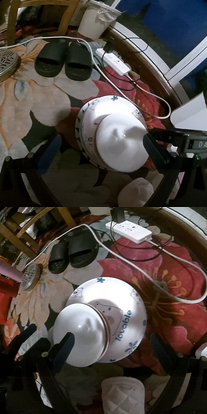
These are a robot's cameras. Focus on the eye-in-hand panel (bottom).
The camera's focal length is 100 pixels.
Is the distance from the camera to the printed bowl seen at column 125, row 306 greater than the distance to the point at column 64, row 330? Yes.
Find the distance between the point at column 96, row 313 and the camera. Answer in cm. About 15.2 centimetres.
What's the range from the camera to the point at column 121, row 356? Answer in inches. About 6.9 inches.
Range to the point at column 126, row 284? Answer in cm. About 19.3 centimetres.
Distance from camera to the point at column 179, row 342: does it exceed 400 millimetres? No.
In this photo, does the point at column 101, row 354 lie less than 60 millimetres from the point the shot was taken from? No.
